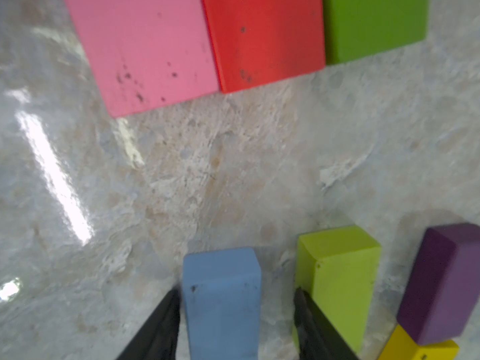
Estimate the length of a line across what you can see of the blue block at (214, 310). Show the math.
Actual span ≈ 2.7 cm
Endpoints: (185, 310), (259, 310)
Apparent span = 259 − 185 = 74 px
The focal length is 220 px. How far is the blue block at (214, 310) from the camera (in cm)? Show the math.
Distance = focal length × actual span ÷ apparent span = 220 × 2.7 ÷ 74 = 8.0 cm
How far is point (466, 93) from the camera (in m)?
0.090
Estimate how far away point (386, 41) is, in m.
0.063
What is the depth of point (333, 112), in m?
0.082
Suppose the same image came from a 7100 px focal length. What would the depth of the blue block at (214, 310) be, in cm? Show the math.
Distance = focal length × actual span ÷ apparent span = 7100 × 2.7 ÷ 74 = 259.1 cm
